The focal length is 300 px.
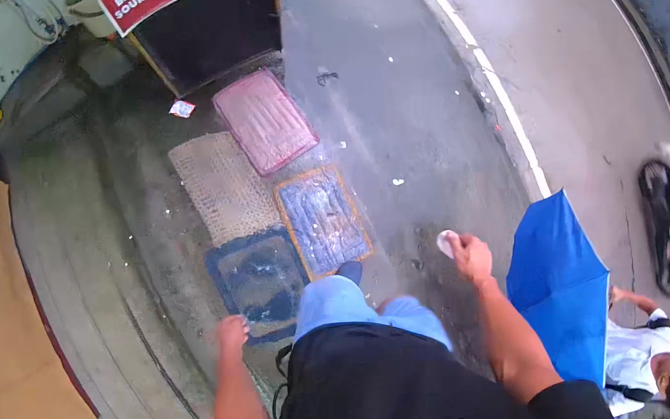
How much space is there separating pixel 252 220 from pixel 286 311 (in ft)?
1.410

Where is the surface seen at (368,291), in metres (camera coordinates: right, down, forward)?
(0.155, 0.375, 1.346)

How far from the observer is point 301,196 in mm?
1333

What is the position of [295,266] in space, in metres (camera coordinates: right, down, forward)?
(-0.174, 0.245, 1.292)

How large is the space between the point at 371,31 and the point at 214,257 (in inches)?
58.10

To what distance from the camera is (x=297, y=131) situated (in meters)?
1.358

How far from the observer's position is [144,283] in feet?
3.724

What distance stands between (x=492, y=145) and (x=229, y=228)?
1533mm

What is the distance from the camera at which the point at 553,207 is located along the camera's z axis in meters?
0.848

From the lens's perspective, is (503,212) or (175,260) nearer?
(175,260)

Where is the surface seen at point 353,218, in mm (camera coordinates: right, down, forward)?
(82, 40, 1361)

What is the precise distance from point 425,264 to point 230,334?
3.449 ft

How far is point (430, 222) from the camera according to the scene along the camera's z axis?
142.7 centimetres

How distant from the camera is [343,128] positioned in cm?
139.4

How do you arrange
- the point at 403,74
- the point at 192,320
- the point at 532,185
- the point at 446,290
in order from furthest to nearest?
the point at 532,185 > the point at 403,74 > the point at 446,290 > the point at 192,320

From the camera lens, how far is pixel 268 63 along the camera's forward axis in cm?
134.8

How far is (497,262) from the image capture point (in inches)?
58.97

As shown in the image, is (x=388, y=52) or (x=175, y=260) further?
(x=388, y=52)

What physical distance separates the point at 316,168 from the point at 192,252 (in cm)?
67.8

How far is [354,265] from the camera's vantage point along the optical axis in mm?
1334

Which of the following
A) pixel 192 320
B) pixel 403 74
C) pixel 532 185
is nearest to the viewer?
pixel 192 320

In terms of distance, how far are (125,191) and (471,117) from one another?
191.2 centimetres

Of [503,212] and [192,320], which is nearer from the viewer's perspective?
[192,320]
